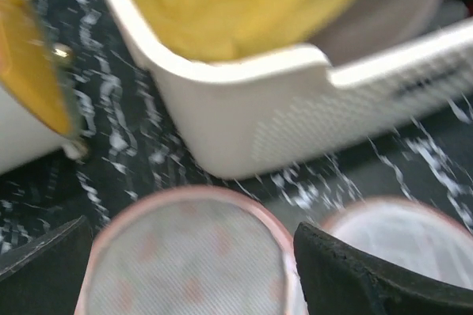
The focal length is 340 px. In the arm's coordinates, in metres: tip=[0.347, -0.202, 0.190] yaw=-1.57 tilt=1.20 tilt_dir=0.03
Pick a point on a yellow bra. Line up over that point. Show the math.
Yellow bra: at (214, 26)
Going straight down, the gripper lands at: (209, 266)
Gap right in the picture ≈ 0.011 m
Gap up in the picture ≈ 0.136 m
Picture right, in the arm's axes = (cos(yaw), sin(yaw)) = (cos(-1.57), sin(-1.57)) = (0.001, -1.000)
Picture up, in the arm's axes = (-sin(yaw), cos(yaw)) = (1.000, 0.001)
Move = gap right * picture right + gap up * picture up = 0.011 * (0.001, -1.000) + 0.136 * (1.000, 0.001) = (0.136, -0.011) m
New position = tip + move = (0.347, -0.202) + (0.136, -0.011) = (0.483, -0.213) m
Distance to move = sqrt(0.136^2 + (-0.011)^2) = 0.136 m
Lined up before moving (within 0.02 m)? 0.136 >= 0.02, so no
